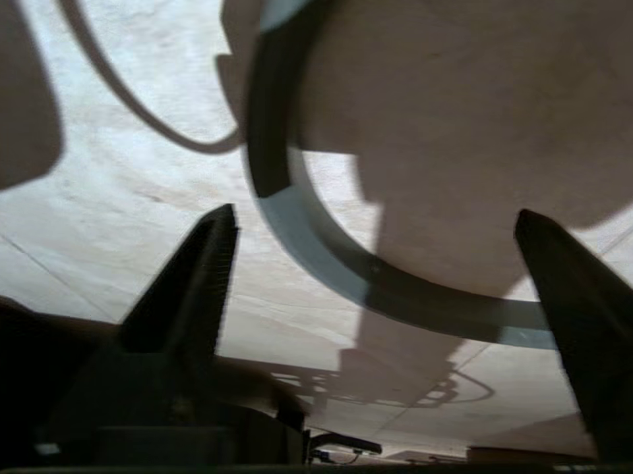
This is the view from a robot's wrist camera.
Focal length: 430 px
The distance between the lens and the surface at (510, 328) is 9.0 in.
The camera sees the surface at (327, 347) at a depth of 14.6 in.
The depth at the surface at (363, 216) is 6.9 in.
